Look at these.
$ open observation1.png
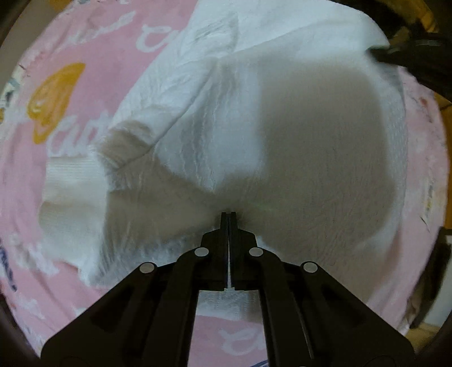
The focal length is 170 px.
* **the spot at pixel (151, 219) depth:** 134 mm.
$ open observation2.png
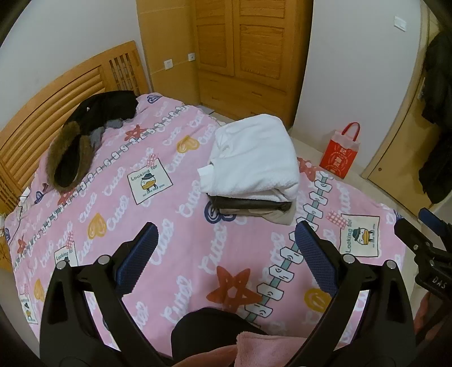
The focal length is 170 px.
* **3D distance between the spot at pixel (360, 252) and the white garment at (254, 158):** 498 mm.
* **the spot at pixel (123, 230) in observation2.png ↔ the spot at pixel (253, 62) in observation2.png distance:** 1259 mm.
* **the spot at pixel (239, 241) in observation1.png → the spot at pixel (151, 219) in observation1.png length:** 80 mm.
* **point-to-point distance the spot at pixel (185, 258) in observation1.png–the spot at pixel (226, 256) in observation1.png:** 21 mm.
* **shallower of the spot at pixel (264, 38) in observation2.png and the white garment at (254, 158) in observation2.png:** The white garment at (254, 158) in observation2.png.
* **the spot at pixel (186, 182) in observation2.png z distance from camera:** 668 mm.
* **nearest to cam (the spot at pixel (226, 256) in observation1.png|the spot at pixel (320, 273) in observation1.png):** The spot at pixel (320, 273) in observation1.png.
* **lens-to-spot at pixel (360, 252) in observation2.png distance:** 427 mm.
